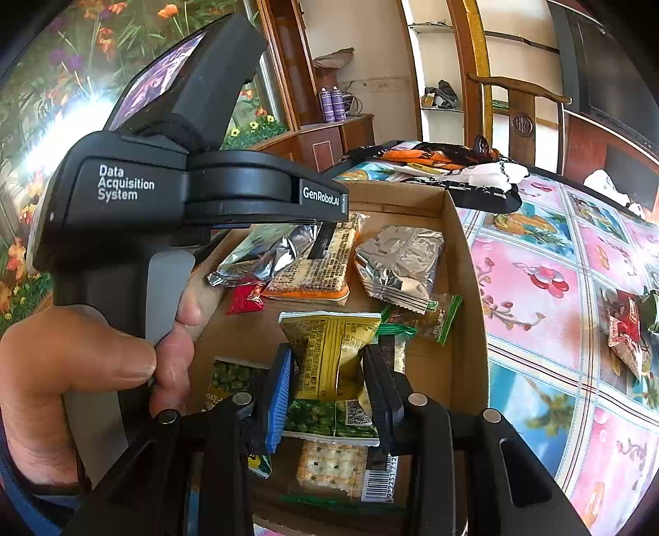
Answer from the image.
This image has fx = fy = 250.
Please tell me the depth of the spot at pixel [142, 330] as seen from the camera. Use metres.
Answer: around 0.074 m
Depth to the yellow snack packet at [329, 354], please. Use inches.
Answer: around 4.2 in
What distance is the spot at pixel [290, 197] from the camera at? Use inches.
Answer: around 3.2 in
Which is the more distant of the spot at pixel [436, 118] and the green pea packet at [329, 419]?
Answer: the spot at pixel [436, 118]
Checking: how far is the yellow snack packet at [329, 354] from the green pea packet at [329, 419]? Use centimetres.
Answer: around 2.8 cm
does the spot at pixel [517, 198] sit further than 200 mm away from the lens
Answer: yes
